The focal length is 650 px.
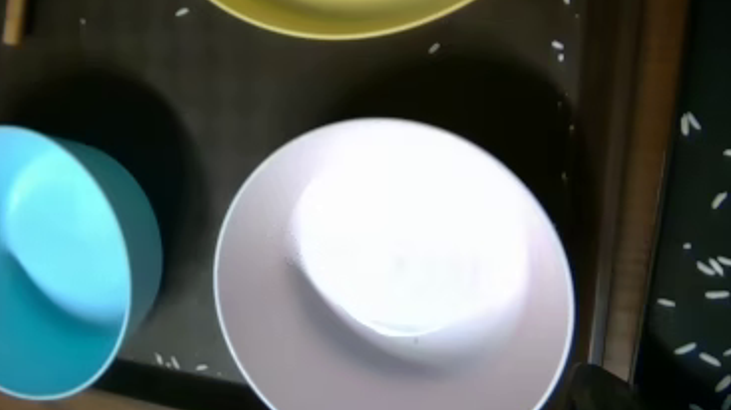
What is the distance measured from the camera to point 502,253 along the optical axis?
0.247 m

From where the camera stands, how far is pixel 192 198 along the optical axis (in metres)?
0.281

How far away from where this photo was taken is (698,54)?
230 millimetres

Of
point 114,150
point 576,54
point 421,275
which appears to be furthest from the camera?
point 114,150

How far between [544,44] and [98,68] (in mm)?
189

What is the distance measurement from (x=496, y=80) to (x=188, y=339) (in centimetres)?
17.5

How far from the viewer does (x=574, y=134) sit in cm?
24.2

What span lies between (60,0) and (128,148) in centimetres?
7.7

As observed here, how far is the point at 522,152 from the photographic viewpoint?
0.246 metres

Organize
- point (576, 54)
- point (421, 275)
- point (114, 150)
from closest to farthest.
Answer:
point (576, 54) < point (421, 275) < point (114, 150)

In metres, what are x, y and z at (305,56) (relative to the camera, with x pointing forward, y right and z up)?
(0.259, -0.024, 0.060)

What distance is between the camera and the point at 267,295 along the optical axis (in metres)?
0.251

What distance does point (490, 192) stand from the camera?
235mm

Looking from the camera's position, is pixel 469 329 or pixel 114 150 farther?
pixel 114 150

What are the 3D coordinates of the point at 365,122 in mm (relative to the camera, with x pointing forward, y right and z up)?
(212, -1, 27)

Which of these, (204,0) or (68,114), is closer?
(204,0)

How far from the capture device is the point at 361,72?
10.02 inches

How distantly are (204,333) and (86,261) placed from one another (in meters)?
0.069

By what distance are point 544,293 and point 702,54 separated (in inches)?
3.67

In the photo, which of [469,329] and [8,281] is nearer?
[469,329]

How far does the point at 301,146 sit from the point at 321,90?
0.153ft

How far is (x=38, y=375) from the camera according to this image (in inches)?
10.74

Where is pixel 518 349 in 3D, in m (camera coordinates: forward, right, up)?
(0.240, 0.052, -0.050)
